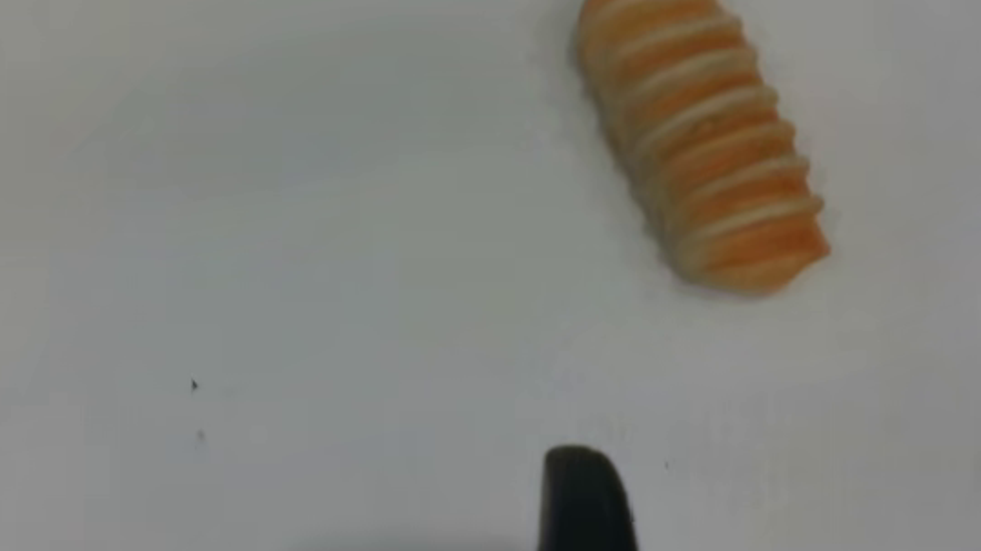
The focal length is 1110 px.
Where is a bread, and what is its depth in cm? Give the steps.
Pixel: (699, 137)
Edges: (623, 165), (774, 92)
Size in pixels = √((774 − 623)² + (165 − 92)²) = 168 px
Physical size ≈ 6.4 cm
Depth = focal length × physical size ÷ size in pixels = 1110 × 6.4 ÷ 168 = 42.3 cm
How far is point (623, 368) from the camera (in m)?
0.448
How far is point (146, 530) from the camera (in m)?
0.440
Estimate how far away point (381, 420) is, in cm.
44.7
